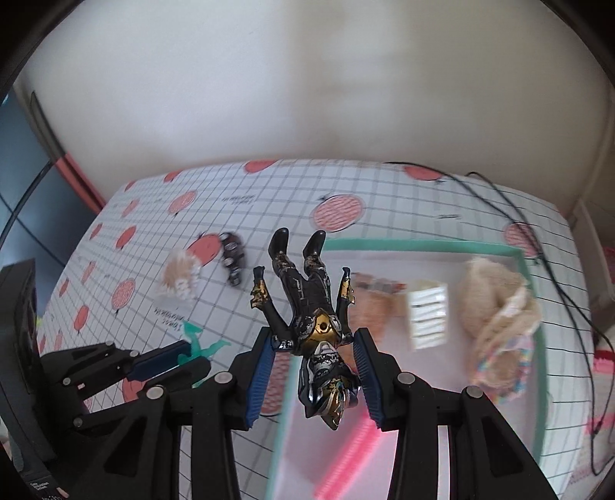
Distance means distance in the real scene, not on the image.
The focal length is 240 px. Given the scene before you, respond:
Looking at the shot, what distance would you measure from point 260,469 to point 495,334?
23.2 centimetres

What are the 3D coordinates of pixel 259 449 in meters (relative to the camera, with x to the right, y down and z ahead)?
(-0.048, 0.163, 0.168)

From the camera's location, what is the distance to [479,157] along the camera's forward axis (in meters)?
0.30

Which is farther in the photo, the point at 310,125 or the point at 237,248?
the point at 310,125

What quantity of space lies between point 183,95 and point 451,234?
0.62 meters

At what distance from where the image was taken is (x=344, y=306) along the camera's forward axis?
0.13 m

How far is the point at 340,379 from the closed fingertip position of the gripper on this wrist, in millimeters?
37

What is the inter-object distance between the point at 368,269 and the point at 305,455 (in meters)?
0.19

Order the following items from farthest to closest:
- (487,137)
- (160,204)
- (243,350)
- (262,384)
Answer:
(160,204), (487,137), (243,350), (262,384)

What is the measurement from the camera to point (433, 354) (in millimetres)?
180

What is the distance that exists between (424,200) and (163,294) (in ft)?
1.20

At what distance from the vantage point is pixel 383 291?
0.20 metres

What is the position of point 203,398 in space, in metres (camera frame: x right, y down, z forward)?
(-0.036, 0.043, 0.065)

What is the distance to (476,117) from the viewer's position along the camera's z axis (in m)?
0.25

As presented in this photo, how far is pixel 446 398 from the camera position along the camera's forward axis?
0.219 ft

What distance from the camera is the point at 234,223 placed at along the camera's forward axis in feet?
1.10

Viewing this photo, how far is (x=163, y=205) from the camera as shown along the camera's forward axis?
1.437ft

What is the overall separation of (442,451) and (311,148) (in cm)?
51.5

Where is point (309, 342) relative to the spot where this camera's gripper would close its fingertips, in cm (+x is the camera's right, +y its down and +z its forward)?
(-0.2, -0.3, -2.3)

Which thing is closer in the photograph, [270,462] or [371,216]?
[270,462]

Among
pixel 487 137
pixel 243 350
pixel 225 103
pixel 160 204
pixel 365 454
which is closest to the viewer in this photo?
pixel 365 454

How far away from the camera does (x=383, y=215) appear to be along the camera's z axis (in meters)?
0.28

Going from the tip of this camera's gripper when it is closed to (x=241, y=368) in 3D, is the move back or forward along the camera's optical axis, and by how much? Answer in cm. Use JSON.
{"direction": "back", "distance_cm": 4.4}

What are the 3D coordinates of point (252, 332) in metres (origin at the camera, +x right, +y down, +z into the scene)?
(-0.062, 0.064, 0.235)

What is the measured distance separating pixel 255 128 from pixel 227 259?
13.61 inches

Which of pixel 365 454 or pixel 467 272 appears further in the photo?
pixel 467 272

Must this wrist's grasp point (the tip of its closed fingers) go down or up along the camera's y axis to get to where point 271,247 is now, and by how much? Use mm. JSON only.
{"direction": "up", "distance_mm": 50}
